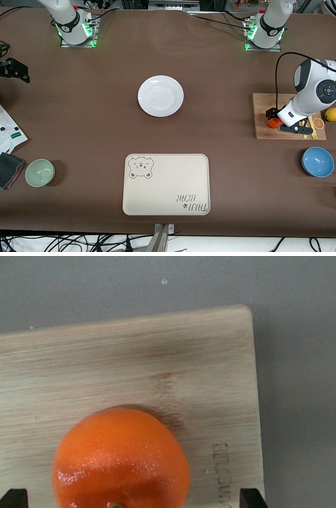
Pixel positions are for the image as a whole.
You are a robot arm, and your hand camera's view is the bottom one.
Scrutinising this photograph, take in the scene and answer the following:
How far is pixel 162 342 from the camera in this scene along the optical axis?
21.6cm

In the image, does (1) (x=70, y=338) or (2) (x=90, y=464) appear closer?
(2) (x=90, y=464)

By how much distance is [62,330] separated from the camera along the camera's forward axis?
21.6cm

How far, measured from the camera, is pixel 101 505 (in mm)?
179

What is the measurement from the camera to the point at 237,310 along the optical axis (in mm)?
212

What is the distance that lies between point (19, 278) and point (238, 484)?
0.19m

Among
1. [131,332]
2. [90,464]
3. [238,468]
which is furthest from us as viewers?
[238,468]

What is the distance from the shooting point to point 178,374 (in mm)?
221

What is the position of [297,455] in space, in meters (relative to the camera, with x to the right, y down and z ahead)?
(0.088, 0.050, 0.249)

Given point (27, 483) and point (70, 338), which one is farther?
point (27, 483)

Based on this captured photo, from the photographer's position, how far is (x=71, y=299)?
0.22 m

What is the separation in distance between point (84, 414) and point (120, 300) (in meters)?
0.07

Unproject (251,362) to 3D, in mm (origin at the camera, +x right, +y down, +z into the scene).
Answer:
(51, -12, 220)

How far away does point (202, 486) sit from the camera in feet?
0.79

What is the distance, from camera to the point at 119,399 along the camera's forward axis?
0.23m

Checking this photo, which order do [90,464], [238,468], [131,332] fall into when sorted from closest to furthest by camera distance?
1. [90,464]
2. [131,332]
3. [238,468]

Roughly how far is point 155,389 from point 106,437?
53 mm

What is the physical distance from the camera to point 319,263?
217mm

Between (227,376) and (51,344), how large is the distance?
0.361 ft

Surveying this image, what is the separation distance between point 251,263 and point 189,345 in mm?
63

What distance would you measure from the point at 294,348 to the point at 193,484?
10.9 centimetres

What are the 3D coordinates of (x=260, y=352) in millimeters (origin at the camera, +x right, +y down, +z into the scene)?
(59, -19, 231)

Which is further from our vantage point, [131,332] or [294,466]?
[294,466]
